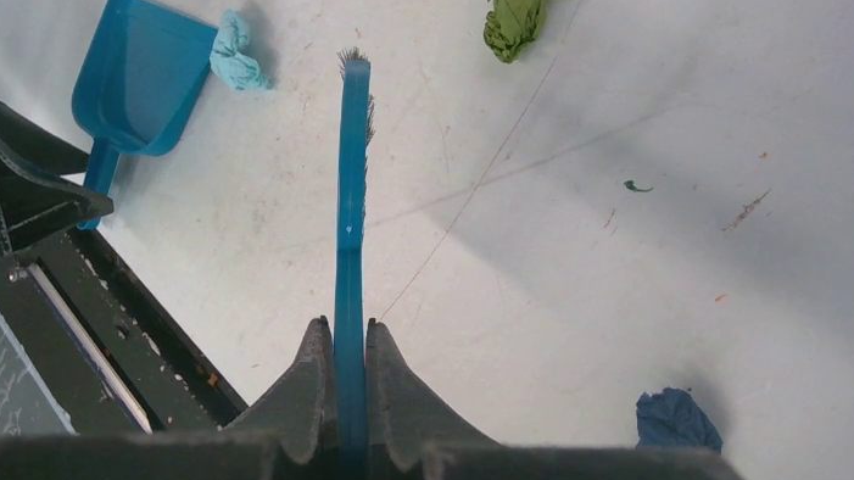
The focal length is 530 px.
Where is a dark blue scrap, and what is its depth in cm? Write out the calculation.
Position in the image: (675, 425)
Edge pixels: (638, 416), (710, 421)
Span in the image = sqrt((710 - 638)**2 + (421 - 416)**2) = 72 px
Actual span ~ 3.1 cm
Distance from the camera = focal length * actual span / span in the image = 530 * 3.1 / 72 = 22.8 cm
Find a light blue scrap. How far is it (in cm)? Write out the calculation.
Position in the image: (238, 70)
Edge pixels: (220, 21), (245, 89)
Span in the image = sqrt((245 - 220)**2 + (89 - 21)**2) = 72 px
Actual span ~ 4.8 cm
Distance from the camera = focal length * actual span / span in the image = 530 * 4.8 / 72 = 35.3 cm
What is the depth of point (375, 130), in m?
0.32
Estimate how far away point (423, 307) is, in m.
0.30
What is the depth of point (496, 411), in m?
0.28
